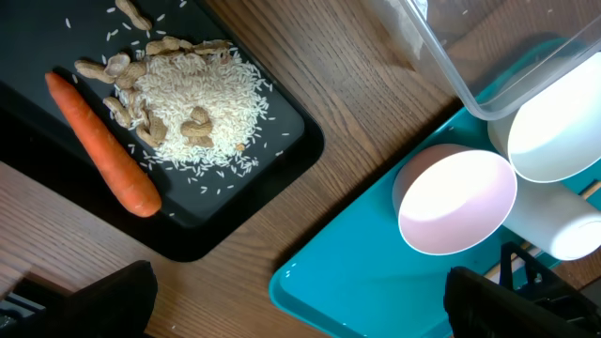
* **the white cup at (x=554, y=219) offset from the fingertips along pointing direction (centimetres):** 16.8
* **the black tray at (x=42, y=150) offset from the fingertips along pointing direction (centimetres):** 16.2
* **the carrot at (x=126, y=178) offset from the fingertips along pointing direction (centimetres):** 15.5
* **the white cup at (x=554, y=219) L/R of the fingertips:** right
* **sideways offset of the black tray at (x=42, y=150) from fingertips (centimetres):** left: 21.6
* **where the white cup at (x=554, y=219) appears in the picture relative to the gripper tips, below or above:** above
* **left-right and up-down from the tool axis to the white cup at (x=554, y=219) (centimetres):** right: 24.1, down: 9.6
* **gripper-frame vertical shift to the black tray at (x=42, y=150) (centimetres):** down: 2.4
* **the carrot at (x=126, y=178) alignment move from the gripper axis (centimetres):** left: 14.8, down: 4.7
